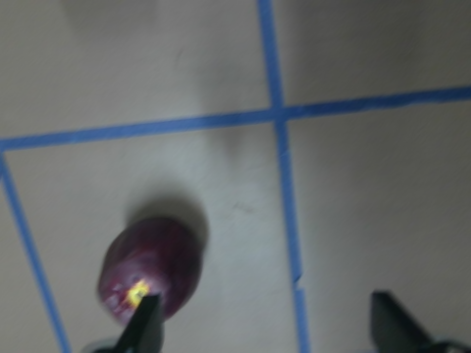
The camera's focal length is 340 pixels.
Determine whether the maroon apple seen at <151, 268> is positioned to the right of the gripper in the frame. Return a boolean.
False

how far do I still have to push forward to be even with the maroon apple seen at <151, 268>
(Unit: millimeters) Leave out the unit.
75

